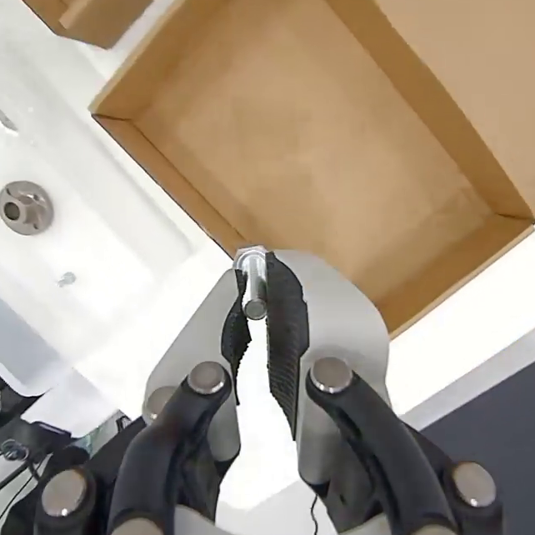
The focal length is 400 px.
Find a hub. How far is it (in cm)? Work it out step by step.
Pixel: (22, 207)
Edges: (25, 181), (25, 235)
Span in pixels = 235 − 181 = 54 px
Physical span ≈ 5.4 cm
Distance = focal length × physical span ÷ span in pixels = 400 × 5.4 ÷ 54 = 40.0 cm
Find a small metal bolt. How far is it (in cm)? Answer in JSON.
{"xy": [255, 284], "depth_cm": 12.5}
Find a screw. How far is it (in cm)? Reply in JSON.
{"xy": [65, 281], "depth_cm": 43.3}
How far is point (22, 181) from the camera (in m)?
0.400
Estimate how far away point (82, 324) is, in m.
0.453
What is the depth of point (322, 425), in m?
0.086
